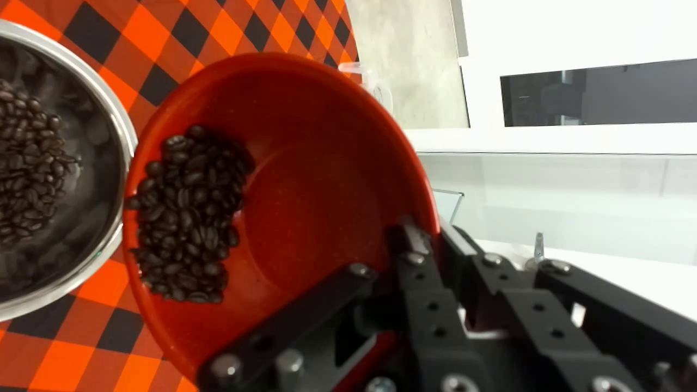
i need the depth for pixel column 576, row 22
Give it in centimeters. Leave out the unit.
280.1
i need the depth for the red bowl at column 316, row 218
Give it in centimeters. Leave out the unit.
21.5
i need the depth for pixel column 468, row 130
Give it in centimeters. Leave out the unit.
196.3
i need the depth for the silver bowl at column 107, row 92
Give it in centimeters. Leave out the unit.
31.4
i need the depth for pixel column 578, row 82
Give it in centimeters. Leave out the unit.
321.6
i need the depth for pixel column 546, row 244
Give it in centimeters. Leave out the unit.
150.3
